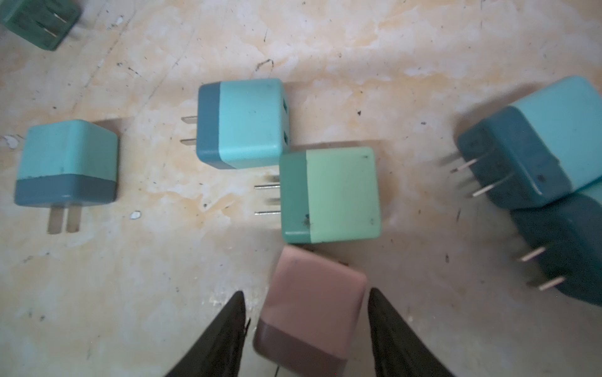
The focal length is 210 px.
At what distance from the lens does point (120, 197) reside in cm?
14.1

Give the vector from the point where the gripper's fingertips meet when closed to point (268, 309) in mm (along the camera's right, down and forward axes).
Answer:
(-15, 2, 0)

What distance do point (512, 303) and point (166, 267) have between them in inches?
7.40

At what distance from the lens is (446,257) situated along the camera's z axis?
0.11 meters

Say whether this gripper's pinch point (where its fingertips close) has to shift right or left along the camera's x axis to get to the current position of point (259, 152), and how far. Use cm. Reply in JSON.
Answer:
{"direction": "left", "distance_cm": 2.1}

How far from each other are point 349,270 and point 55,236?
19.7cm

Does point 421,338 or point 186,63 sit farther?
point 186,63

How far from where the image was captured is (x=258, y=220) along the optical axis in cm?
12.5

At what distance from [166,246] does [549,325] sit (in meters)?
0.21

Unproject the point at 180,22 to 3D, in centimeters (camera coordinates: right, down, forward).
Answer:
(-9.1, -11.0, 15.4)

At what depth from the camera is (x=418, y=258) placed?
0.363 feet

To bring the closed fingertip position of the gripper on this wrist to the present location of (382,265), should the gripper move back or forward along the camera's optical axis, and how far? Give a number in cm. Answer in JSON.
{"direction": "forward", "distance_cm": 1.8}

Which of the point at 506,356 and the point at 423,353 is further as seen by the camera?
the point at 506,356

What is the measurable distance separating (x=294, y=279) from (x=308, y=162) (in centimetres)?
5.0

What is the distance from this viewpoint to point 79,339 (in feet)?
0.43

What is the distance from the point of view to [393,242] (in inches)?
4.47

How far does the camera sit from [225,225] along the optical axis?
0.419 ft

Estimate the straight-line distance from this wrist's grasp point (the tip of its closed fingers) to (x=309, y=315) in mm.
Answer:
5

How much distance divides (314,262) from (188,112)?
0.12m

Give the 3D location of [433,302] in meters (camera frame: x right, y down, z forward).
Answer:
(0.065, 0.056, 0.107)

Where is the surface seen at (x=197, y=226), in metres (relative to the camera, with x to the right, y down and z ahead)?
(-0.067, 0.025, 0.130)

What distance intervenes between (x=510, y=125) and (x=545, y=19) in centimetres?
8.4

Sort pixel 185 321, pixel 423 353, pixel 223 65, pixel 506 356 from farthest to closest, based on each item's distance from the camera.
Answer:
pixel 223 65, pixel 185 321, pixel 506 356, pixel 423 353

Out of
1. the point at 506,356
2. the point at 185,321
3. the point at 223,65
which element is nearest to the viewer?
the point at 506,356

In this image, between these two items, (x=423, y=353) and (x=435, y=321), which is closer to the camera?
(x=423, y=353)

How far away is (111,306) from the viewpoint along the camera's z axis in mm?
131

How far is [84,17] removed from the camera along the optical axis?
16.7cm
